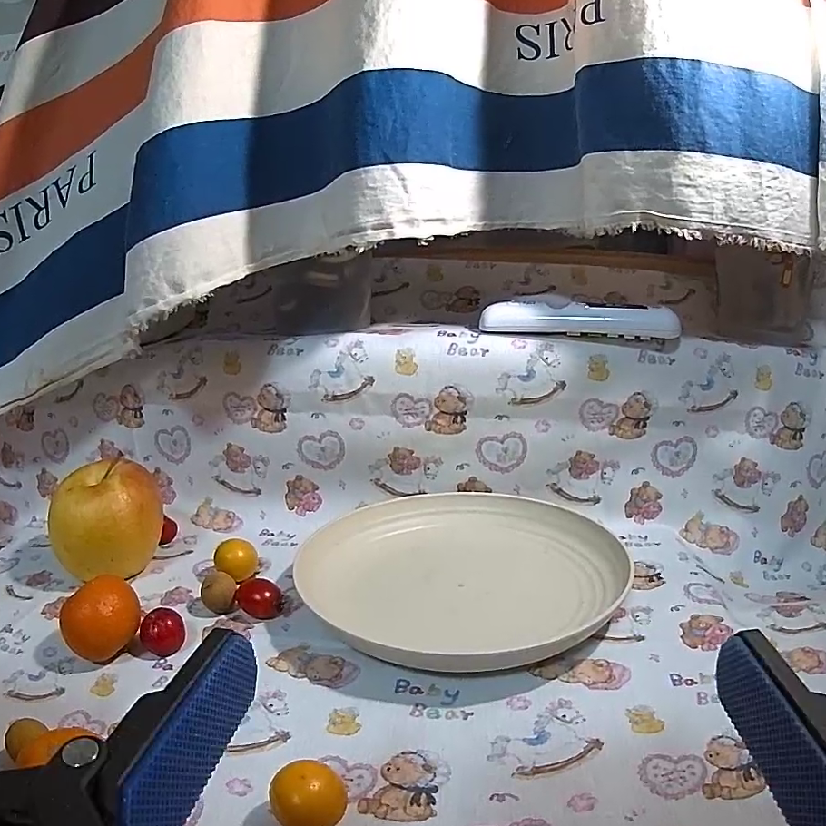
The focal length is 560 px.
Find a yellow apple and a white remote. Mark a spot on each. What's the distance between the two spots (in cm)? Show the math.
Yellow apple: pixel (106, 519), depth ≈ 29.0 cm
White remote: pixel (578, 319), depth ≈ 36.5 cm
Difference across the image ≈ 32.9 cm
Depth difference = 36.5 - 29.0 = 7.5 cm
Distance = √(difference across the image² + depth difference²) = √(32.9² + 7.5²) = 33.7 cm
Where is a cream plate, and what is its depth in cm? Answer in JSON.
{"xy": [462, 575], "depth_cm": 33.6}
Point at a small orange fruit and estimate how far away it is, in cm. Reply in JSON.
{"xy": [308, 797], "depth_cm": 15.4}
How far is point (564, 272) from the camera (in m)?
0.485
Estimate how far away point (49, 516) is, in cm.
29.0
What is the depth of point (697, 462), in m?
0.408
